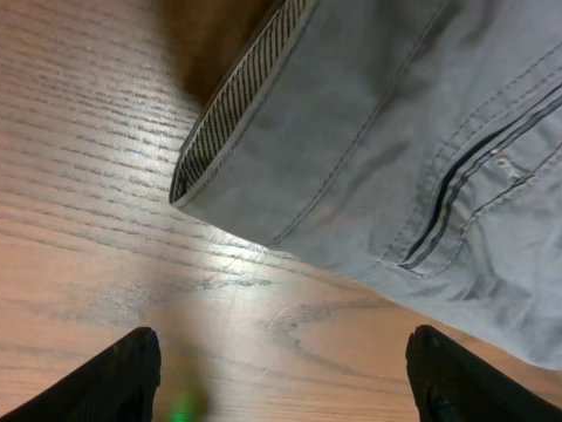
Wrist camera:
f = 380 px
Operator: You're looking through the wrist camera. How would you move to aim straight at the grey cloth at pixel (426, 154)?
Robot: right: 0.061 m, then up: 0.023 m
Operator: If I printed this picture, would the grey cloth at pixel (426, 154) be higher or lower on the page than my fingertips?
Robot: higher
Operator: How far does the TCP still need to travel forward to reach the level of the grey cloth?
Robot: approx. 0.086 m
